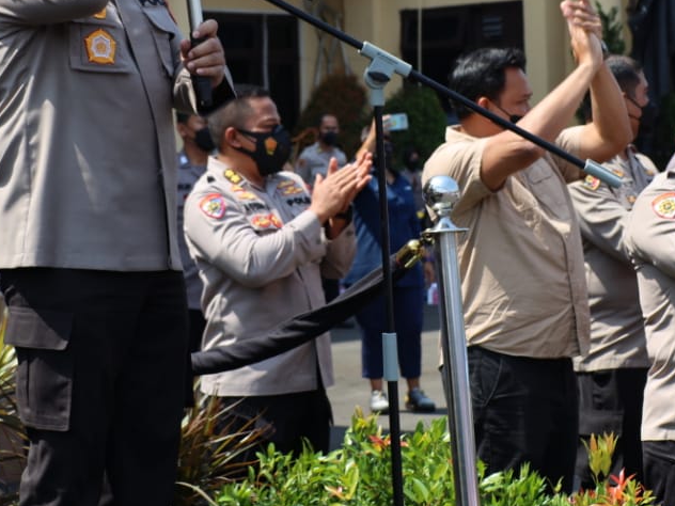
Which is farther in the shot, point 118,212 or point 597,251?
point 597,251

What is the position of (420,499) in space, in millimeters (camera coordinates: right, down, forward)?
(246, 734, 5224)

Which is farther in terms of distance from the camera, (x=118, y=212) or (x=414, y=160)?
(x=414, y=160)

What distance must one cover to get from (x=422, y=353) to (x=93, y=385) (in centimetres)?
1073

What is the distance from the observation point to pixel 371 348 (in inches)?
456

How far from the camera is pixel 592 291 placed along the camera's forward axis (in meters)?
6.79

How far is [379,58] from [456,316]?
2.34 ft

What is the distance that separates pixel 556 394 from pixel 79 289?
8.24 feet

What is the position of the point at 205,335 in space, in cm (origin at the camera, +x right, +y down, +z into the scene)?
(-49, 31, 645)

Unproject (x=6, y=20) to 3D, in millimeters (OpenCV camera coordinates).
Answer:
(-802, -563, 4154)

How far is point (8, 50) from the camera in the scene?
13.7 ft

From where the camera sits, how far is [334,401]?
40.7 ft

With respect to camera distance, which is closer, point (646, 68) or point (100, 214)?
point (100, 214)

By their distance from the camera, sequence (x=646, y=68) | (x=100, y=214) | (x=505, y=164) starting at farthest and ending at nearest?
(x=646, y=68) → (x=505, y=164) → (x=100, y=214)

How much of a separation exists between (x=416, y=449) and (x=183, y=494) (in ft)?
2.78

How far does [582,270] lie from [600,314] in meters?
0.68

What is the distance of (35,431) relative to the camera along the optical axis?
412cm

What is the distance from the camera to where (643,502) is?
17.2 ft

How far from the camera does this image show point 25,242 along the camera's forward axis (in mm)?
4094

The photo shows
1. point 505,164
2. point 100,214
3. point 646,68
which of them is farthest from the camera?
point 646,68

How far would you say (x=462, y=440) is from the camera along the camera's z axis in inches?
179

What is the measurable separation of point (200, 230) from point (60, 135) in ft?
7.19

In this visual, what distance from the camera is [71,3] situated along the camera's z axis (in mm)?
3900
